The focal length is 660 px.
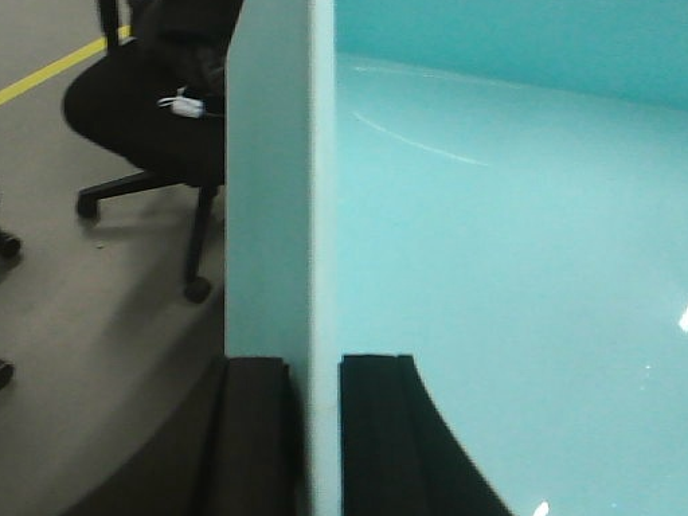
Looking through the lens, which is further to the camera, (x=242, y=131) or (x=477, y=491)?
(x=242, y=131)

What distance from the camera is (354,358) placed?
0.109m

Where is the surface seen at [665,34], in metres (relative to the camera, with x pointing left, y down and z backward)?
(-0.121, -0.085, -0.256)

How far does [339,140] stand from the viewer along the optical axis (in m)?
0.254

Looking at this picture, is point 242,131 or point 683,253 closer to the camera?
point 242,131

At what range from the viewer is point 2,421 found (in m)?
1.308

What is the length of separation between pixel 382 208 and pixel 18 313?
4.760ft

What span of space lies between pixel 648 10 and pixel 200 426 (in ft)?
0.758

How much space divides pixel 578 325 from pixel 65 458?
125.4 centimetres

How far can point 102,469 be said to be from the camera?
50.59 inches

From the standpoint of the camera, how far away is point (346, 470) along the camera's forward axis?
8.8 cm

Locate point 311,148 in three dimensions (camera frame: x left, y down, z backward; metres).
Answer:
(0.005, -0.018, -0.107)

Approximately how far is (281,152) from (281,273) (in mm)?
24

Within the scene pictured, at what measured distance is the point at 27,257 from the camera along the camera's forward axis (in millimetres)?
1579

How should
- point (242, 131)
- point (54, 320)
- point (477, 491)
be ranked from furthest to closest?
point (54, 320) → point (242, 131) → point (477, 491)

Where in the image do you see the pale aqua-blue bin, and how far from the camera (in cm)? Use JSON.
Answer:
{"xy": [531, 214], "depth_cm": 25.1}

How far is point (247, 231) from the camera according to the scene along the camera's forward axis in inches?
6.84

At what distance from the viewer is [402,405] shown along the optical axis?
0.099m
